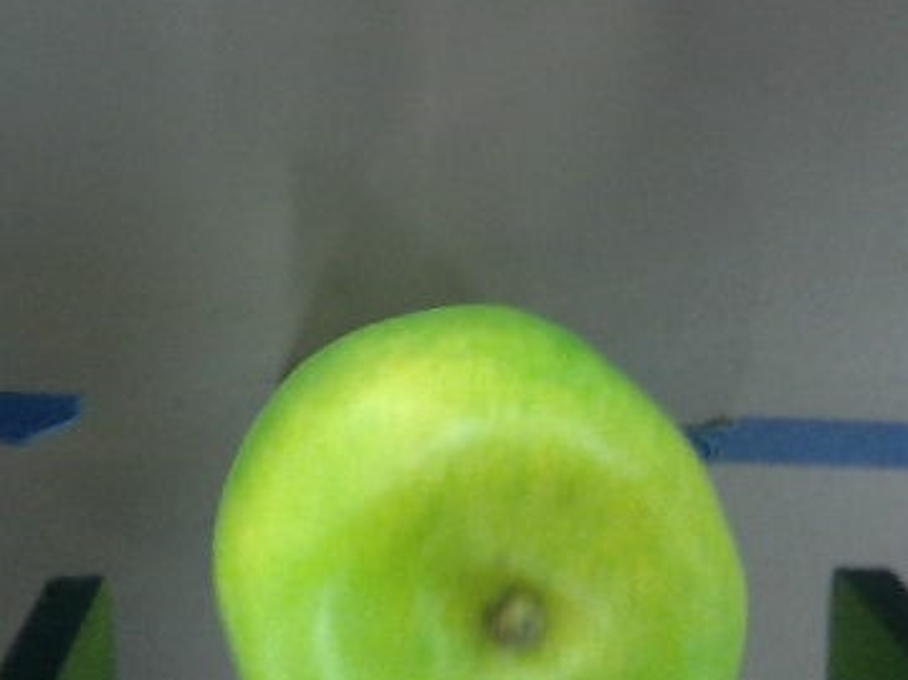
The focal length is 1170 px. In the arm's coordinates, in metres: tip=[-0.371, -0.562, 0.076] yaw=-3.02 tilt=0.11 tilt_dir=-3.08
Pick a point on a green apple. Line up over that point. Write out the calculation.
Green apple: at (479, 577)
Going straight down, the gripper lands at: (450, 566)
Error right in the image ≈ 0.004 m
Error up in the image ≈ -0.001 m
Image right, in the arm's axes = (cos(yaw), sin(yaw)) = (cos(-3.02), sin(-3.02)) = (-0.993, -0.121)
Image up, in the arm's axes = (-sin(yaw), cos(yaw)) = (0.121, -0.993)
Move = error right × image right + error up × image up = 0.004 × (-0.993, -0.121) + (-0.001) × (0.121, -0.993) = (-0.004, 0.001) m
Target = tip + move = (-0.371, -0.562) + (-0.004, 0.001) = (-0.375, -0.561) m
Length of the move = √((-0.004)² + 0.001²) = 0.004 m
Lined up to begin with (within 0.02 m)? 0.004 < 0.02, so yes
